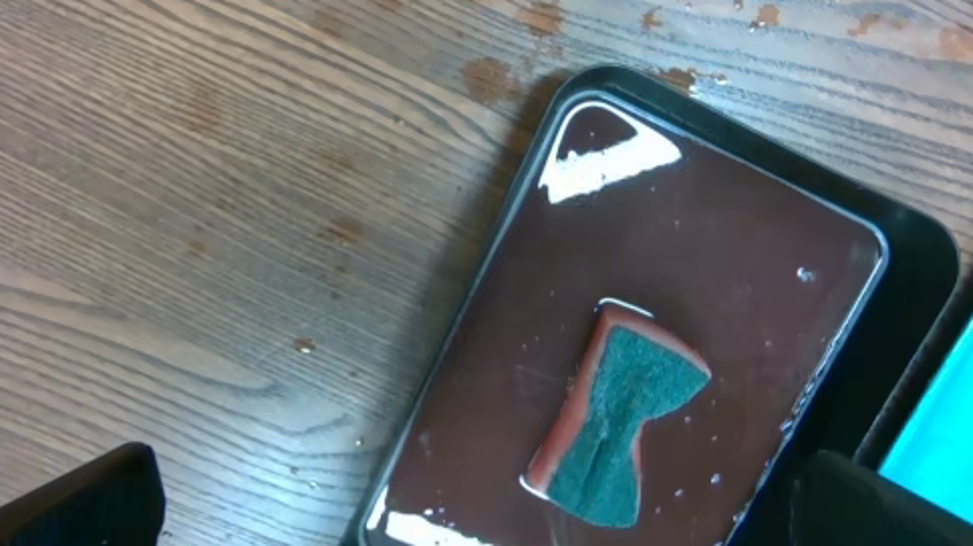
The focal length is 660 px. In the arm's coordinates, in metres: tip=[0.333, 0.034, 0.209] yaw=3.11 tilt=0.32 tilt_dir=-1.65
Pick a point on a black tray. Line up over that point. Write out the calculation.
Black tray: at (923, 258)
Spot straight below the gripper: (470, 258)
Error right in the image ≈ 0.200 m
Error up in the image ≈ 0.005 m
Image right, in the arm's axes = (cos(yaw), sin(yaw)) = (cos(3.11), sin(3.11)) = (-1.000, 0.032)
Image up, in the arm's axes = (-sin(yaw), cos(yaw)) = (-0.032, -1.000)
Move = error right × image right + error up × image up = 0.200 × (-1.000, 0.032) + 0.005 × (-0.032, -1.000) = (-0.200, 0.001) m
Goal = tip + move = (0.333, 0.034) + (-0.200, 0.001) = (0.133, 0.035) m
Length of the move = √((-0.200)² + 0.001²) = 0.200 m
Lined up before the move (within 0.02 m)? 0.200 ≥ 0.02, so no
